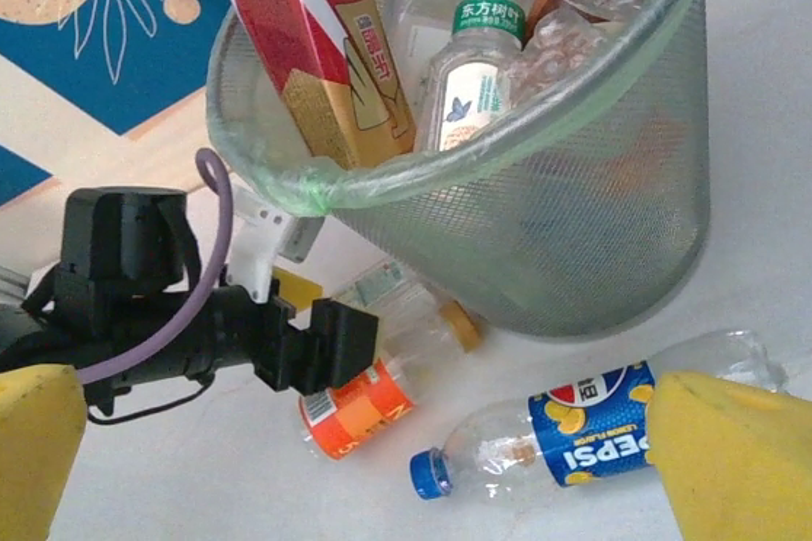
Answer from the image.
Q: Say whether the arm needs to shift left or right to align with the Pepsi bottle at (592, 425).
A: right
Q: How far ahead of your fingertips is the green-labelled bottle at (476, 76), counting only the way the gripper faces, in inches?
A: It's 8.4 in.
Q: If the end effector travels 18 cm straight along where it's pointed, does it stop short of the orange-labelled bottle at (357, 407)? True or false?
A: True
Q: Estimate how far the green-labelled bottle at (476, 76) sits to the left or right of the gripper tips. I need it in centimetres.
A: It's 5.7 cm right.
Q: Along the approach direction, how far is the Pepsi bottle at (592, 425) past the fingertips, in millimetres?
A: About 170 mm, forward only.
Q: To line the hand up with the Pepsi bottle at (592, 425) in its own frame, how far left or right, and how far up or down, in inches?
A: You'd move 5.4 in right and 7.9 in down.
